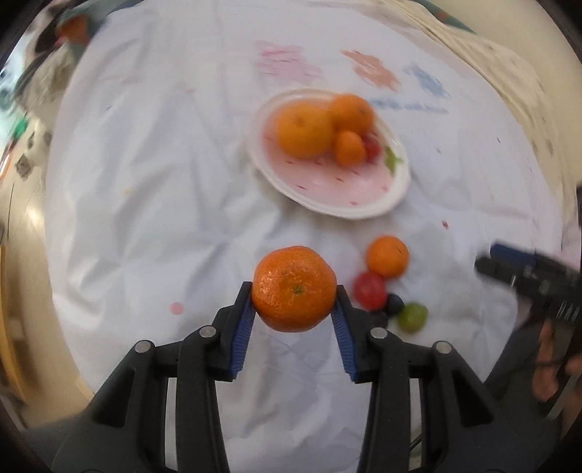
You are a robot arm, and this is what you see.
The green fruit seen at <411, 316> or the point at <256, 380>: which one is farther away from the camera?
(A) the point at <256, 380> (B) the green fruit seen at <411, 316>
B
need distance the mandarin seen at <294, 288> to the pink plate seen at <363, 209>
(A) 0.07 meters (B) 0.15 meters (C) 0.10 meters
B
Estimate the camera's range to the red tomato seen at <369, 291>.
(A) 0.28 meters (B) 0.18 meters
B
